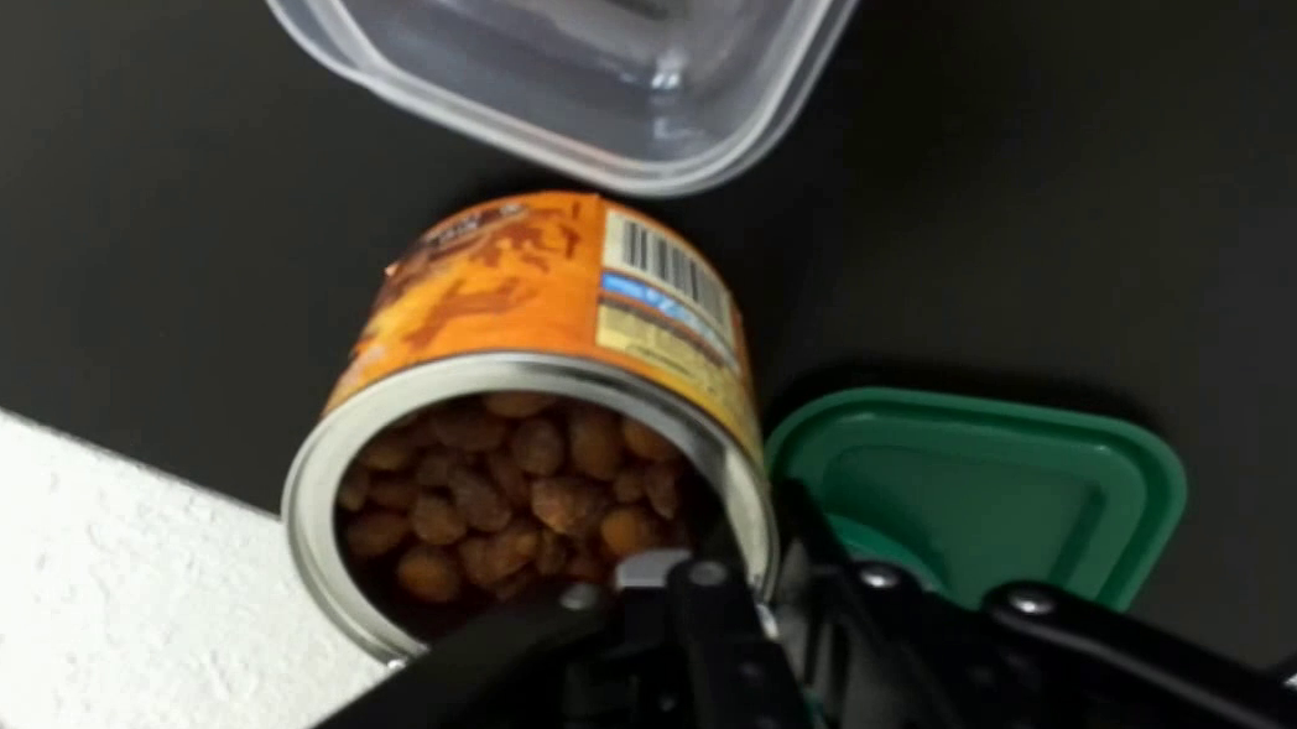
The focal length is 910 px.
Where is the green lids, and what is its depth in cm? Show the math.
Pixel: (980, 485)
Edges: (782, 474), (1174, 530)
Size in pixels = √((1174 - 782)² + (530 - 474)²) = 396 px
Physical size ≈ 8.5 cm
Depth = focal length × physical size / size in pixels = 910 × 8.5 / 396 = 19.5 cm
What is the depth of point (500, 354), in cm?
13.7
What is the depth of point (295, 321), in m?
0.226
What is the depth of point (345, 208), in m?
0.203
